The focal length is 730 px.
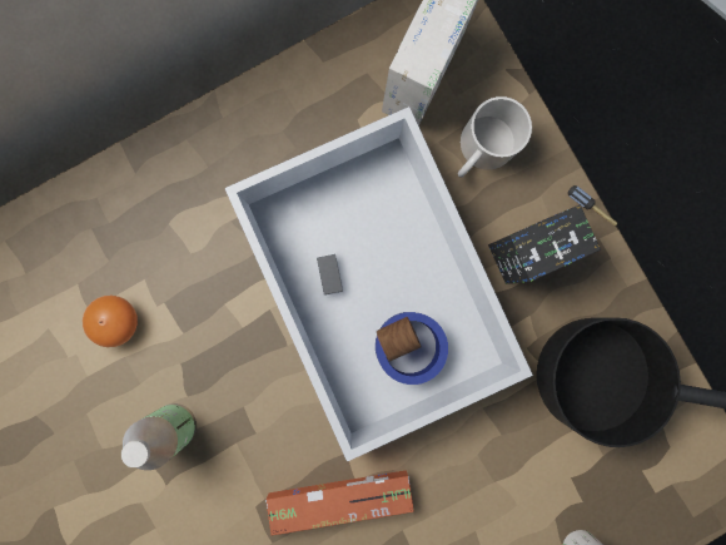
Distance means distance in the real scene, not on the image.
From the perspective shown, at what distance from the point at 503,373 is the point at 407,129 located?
347 millimetres

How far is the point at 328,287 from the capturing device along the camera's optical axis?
1.030m

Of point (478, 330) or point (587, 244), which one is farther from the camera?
point (478, 330)

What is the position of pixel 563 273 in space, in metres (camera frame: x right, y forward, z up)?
(0.292, 1.065, -0.002)

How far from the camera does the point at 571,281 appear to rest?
3.492 ft

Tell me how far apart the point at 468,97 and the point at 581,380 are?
44.2 centimetres

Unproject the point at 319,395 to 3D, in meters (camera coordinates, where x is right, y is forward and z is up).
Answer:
(-0.055, 0.931, -0.155)

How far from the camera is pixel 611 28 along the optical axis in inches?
69.00

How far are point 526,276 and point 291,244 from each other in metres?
0.339

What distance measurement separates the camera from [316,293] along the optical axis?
3.455ft

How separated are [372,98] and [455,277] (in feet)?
0.944

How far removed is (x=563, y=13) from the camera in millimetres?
1752

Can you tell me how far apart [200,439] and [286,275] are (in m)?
0.261

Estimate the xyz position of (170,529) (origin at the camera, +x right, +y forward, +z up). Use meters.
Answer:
(-0.270, 1.039, -0.361)

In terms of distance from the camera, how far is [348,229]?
1.058 m

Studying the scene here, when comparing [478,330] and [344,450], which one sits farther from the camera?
[478,330]

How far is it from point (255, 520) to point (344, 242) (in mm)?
413

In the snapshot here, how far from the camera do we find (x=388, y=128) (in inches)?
38.06

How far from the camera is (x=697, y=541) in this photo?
1053 mm

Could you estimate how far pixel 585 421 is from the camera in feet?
3.454
